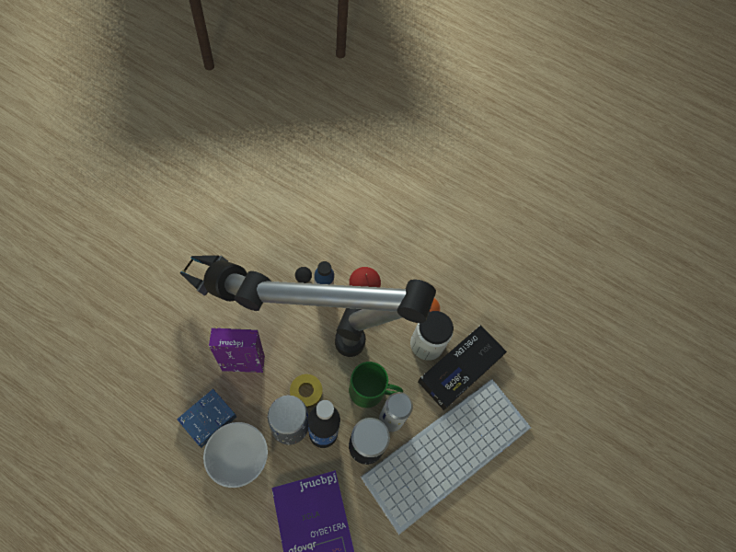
Query: Tell me if the surface at (x=191, y=34) is farther away than the bowl at (x=235, y=454). Write 1 for yes and 0 for no.
Result: 1
Query: Tell me if the can at (x=396, y=410) is farther away than the surface at (x=227, y=325). Write 1 for yes and 0 for no.
Result: 0
Query: How far is the box at (x=237, y=350) from me, looking through this camera?
Result: 42.0 inches.
